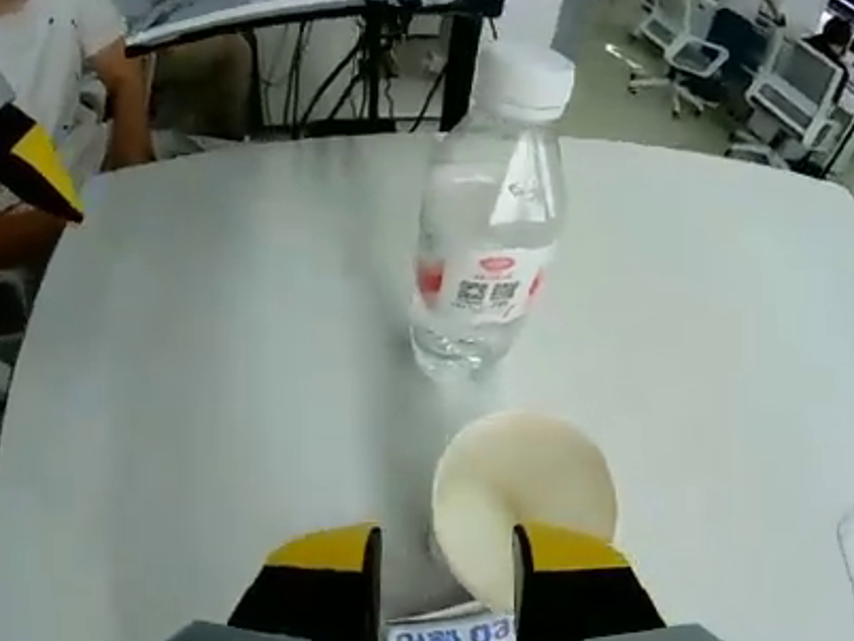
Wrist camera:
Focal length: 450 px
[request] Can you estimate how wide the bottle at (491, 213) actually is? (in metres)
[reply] 0.054 metres
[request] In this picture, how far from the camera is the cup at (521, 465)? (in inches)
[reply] 6.1 inches
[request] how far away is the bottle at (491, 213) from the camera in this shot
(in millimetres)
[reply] 153 millimetres
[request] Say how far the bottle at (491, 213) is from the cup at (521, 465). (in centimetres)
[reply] 9.2 centimetres
